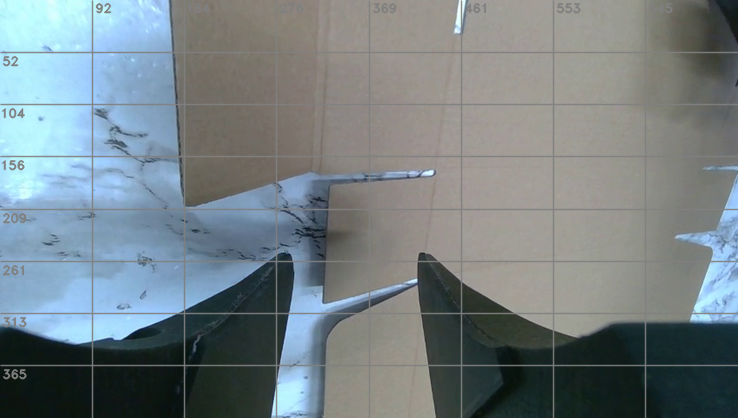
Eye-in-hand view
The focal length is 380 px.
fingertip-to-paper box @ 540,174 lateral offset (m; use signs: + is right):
0.103
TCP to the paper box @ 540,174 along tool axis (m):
0.073
